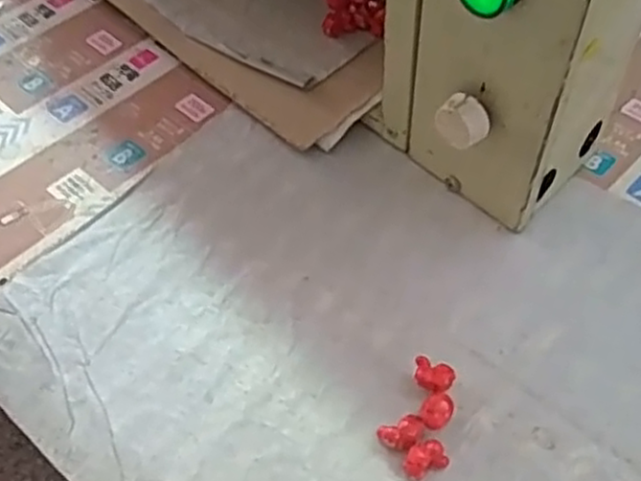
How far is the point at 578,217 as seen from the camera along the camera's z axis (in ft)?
1.367

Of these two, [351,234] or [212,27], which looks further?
[212,27]

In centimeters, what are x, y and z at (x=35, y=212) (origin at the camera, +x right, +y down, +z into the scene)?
(-16.1, -1.6, 43.0)

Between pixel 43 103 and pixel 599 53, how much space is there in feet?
1.106

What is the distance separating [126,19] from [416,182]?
240 millimetres

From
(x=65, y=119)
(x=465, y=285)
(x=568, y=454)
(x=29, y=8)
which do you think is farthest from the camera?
(x=29, y=8)

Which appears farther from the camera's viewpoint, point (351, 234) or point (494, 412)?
point (351, 234)

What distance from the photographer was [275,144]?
450 millimetres

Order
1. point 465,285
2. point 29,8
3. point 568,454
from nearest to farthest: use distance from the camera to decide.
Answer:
point 568,454
point 465,285
point 29,8

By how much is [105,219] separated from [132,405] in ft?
0.382

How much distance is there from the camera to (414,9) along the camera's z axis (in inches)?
14.58

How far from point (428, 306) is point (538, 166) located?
0.091 m

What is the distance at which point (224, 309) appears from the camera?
38.8cm

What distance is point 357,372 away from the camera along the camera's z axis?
36.6 centimetres

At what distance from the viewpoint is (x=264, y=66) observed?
477 mm

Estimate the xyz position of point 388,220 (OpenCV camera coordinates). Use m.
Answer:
(0.039, -0.011, 0.423)

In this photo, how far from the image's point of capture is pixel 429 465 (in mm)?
330

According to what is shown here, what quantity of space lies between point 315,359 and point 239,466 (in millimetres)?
64

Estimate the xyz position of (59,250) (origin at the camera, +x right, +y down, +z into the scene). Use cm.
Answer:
(-14.2, 0.6, 41.3)

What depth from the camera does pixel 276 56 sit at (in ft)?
1.580

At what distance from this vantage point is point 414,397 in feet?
1.168

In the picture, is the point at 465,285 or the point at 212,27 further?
the point at 212,27

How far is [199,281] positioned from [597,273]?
0.700 feet
